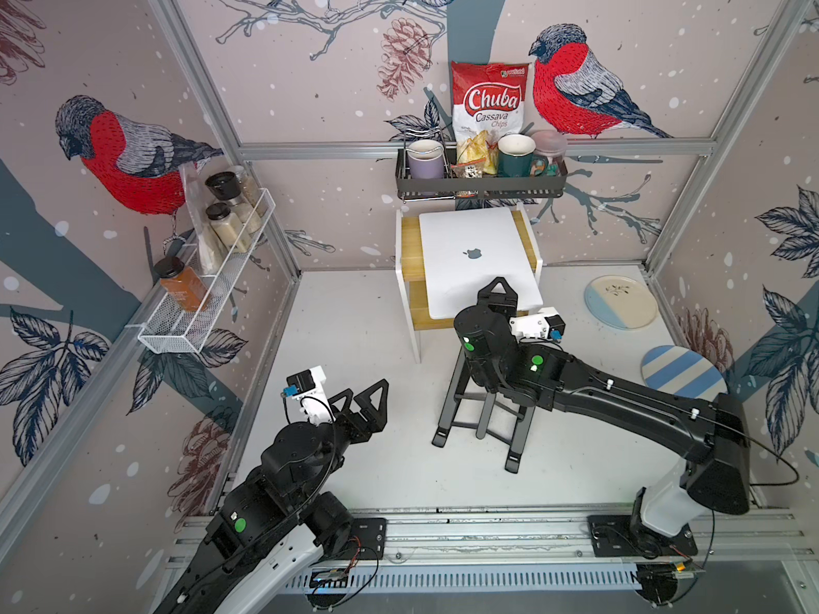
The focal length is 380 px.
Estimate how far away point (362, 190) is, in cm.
108.3
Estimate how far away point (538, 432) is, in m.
0.879
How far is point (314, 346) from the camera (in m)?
1.059
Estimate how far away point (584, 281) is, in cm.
119.4
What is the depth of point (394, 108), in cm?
90.8
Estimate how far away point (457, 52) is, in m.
0.823
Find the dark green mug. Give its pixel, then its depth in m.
(516, 154), 0.810 m
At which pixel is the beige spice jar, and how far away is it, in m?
(226, 225), 0.771 m
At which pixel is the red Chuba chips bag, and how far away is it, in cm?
(491, 98), 79.6 cm
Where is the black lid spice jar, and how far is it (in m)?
(226, 186), 0.791 m
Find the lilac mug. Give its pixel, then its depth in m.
(425, 156), 0.822 m
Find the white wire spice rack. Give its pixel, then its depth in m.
(192, 309), 0.664 m
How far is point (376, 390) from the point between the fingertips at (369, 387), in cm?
6.3
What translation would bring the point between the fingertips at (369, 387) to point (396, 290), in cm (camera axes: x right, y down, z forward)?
3.5, -17.6, 9.2
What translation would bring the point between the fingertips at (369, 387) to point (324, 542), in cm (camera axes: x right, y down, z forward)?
-6.4, 24.8, -4.8
